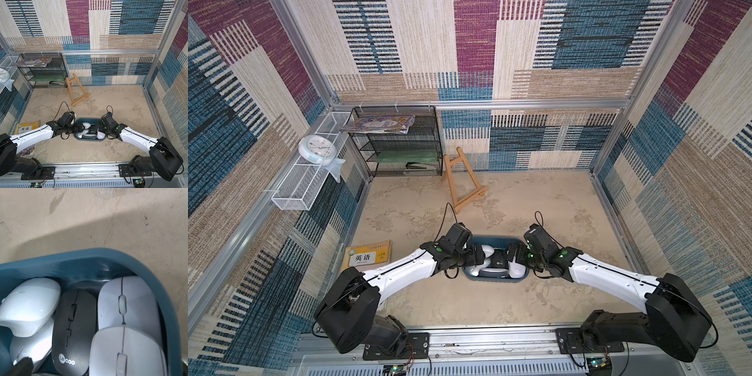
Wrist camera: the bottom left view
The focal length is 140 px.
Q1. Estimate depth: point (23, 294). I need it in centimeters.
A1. 16 centimeters, roughly.

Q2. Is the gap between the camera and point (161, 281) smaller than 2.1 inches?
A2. nope

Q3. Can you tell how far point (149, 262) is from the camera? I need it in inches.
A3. Around 5 inches.

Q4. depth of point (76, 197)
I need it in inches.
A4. Its depth is about 7 inches.

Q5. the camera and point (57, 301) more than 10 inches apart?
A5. nope

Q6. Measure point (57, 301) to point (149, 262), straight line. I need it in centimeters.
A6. Estimated: 10 centimeters.

